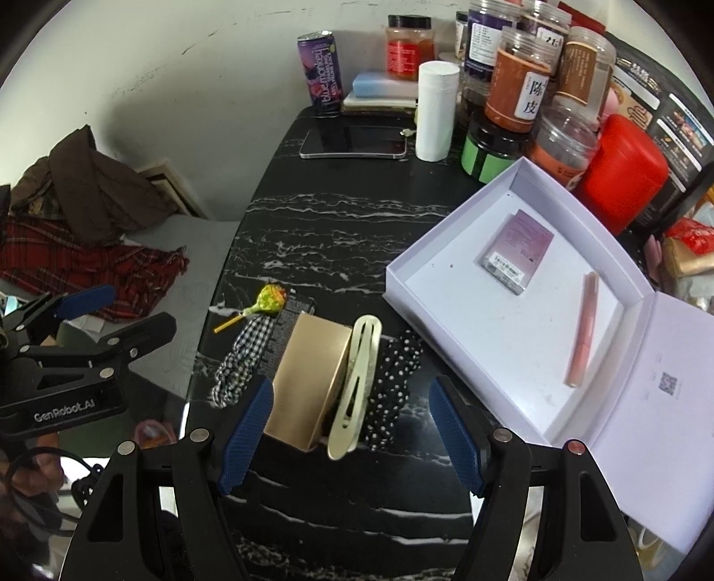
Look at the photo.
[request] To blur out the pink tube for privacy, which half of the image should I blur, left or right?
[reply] Right.
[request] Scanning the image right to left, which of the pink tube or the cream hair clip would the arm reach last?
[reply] The cream hair clip.
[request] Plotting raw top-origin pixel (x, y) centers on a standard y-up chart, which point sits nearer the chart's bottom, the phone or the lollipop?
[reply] The phone.
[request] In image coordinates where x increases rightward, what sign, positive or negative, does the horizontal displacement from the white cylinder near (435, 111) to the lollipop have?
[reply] Negative.
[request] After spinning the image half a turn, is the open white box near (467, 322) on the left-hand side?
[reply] Yes.
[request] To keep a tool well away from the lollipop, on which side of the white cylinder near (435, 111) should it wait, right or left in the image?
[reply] Right.
